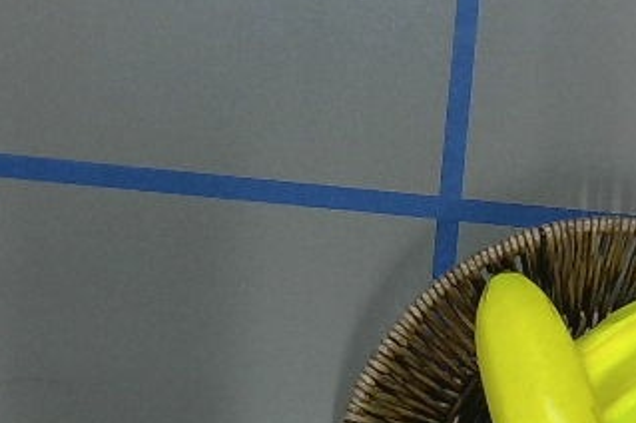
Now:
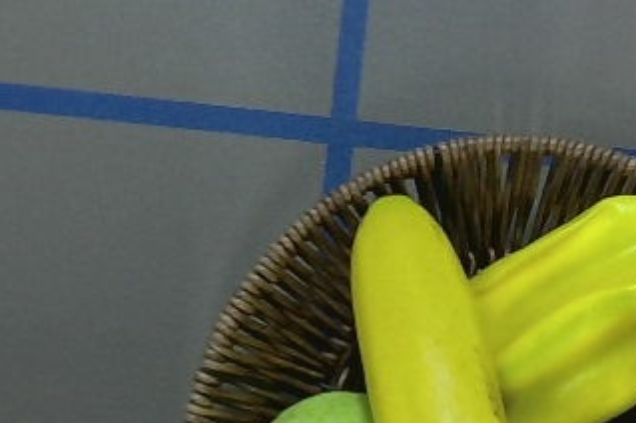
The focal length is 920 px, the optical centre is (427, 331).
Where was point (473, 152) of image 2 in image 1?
[573, 233]
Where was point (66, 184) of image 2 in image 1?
[213, 257]
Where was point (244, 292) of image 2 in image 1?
[380, 355]
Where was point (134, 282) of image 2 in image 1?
[272, 342]
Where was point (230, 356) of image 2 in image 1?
[368, 409]
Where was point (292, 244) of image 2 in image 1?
[420, 313]
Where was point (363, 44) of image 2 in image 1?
[468, 132]
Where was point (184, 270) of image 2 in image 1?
[315, 331]
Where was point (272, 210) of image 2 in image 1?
[390, 278]
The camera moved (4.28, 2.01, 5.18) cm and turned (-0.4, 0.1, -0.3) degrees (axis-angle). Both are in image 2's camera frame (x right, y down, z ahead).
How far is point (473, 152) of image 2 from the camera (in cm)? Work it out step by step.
In image 1: (573, 233)
Lens distortion: small
Corrected for the turn = (573, 233) rotated by (0.4, -0.1, 0.3) degrees = (572, 227)
Parallax in x = 572 - 473 = 99 px
Pixels from centre = 572 - 427 = 145 px
Depth = (focal length · move right - pixels from centre · move ahead) / parallax = (920 · 4.28 - 145 · 5.18) / 99 = (3937.6 - 751.1) / 99 = 3186.5 / 99 = 32.2 cm
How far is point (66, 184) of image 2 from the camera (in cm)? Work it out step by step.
In image 1: (213, 257)
Lens distortion: small
Corrected for the turn = (213, 257) rotated by (0.4, -0.1, 0.3) degrees = (212, 249)
Parallax in x = 212 - 66 = 146 px
Pixels from centre = 212 - 427 = -215 px
Depth = (focal length · move right - pixels from centre · move ahead) / parallax = (920 · 4.28 - (-215) · 5.18) / 146 = (3937.6 - (-1113.7)) / 146 = 5051.3 / 146 = 34.6 cm
